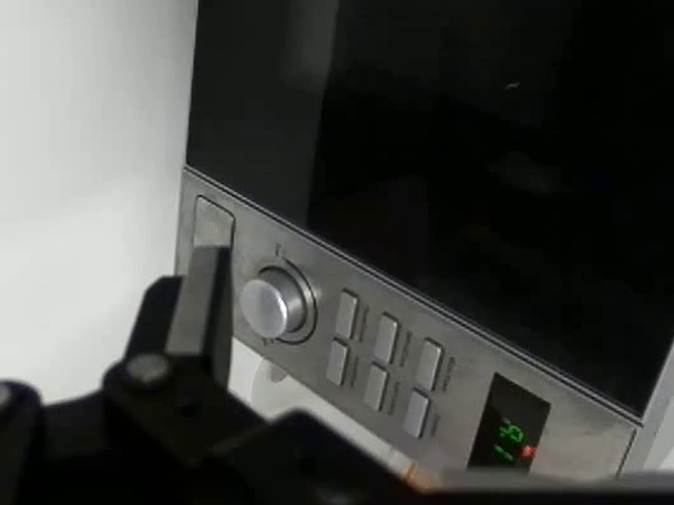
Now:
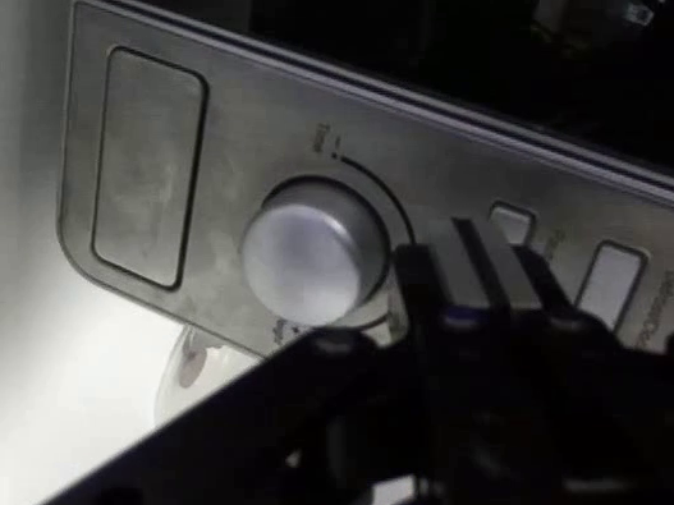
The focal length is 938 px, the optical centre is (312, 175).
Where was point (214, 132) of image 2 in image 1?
[235, 239]
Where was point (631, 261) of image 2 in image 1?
[393, 323]
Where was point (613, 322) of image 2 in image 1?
[390, 353]
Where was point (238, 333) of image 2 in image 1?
[247, 341]
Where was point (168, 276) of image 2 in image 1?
hidden
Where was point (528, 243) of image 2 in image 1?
[357, 310]
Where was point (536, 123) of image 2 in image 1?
[356, 254]
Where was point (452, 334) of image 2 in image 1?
on the gripper
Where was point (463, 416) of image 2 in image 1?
on the gripper
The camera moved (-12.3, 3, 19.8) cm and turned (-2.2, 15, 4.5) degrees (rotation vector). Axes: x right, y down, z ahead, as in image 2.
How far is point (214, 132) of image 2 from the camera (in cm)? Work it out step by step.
Match in image 1: (235, 239)
Lens distortion: small
Without the rotation = (235, 239) rotated by (2.2, -15, -4.5) degrees = (-19, 222)
Parallax in x = -19 - 214 = -233 px
Pixels from centre = -19 - 312 = -331 px
Depth = (focal length * move right - pixels from centre * move ahead) / parallax = (938 * (-12.3) - (-331) * 19.8) / (-233) = (-11537.4 - (-6553.8)) / (-233) = -4983.6 / (-233) = 21.4 cm
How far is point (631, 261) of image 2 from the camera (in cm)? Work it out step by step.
Match in image 1: (393, 323)
Lens distortion: small
Without the rotation = (393, 323) rotated by (2.2, -15, -4.5) degrees = (156, 290)
Parallax in x = 156 - 631 = -475 px
Pixels from centre = 156 - 312 = -156 px
Depth = (focal length * move right - pixels from centre * move ahead) / parallax = (938 * (-12.3) - (-156) * 19.8) / (-475) = (-11537.4 - (-3088.8)) / (-475) = -8448.6 / (-475) = 17.8 cm
